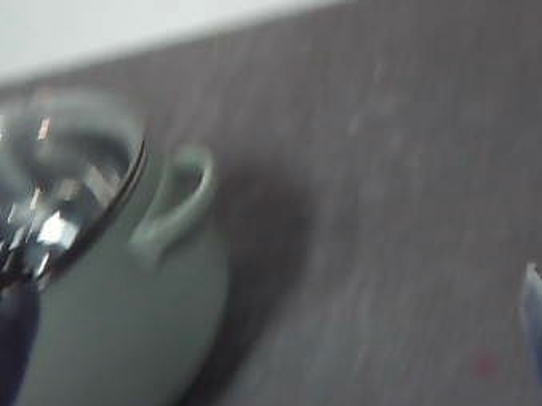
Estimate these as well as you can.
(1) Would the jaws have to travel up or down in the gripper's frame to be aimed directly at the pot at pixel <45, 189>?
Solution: Down.
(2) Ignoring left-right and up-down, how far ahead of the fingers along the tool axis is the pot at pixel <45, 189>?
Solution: 12.0 inches.
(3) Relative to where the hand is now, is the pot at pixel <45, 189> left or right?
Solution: Left.
